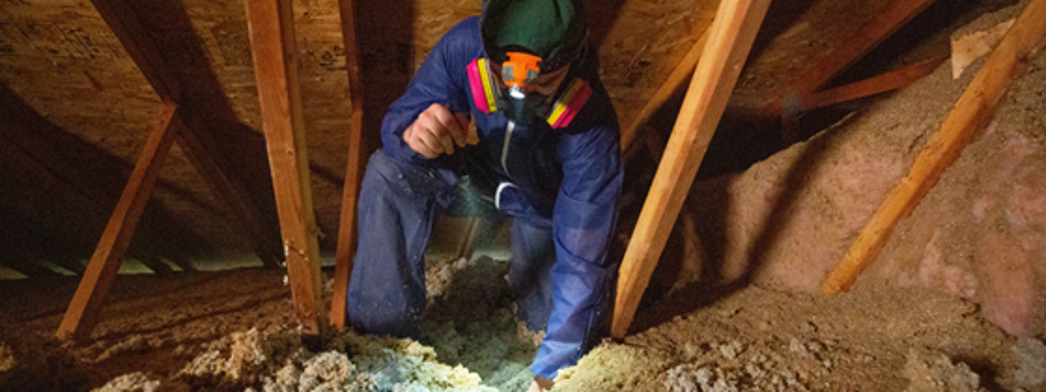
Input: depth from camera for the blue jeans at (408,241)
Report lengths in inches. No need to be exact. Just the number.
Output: 42
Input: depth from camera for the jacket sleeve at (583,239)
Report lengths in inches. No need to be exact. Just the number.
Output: 39
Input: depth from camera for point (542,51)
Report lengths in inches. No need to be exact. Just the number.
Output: 33
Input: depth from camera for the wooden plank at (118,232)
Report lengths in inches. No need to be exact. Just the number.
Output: 50
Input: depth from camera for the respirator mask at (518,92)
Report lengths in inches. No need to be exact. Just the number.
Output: 34
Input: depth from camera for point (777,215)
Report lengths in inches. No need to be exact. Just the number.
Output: 48
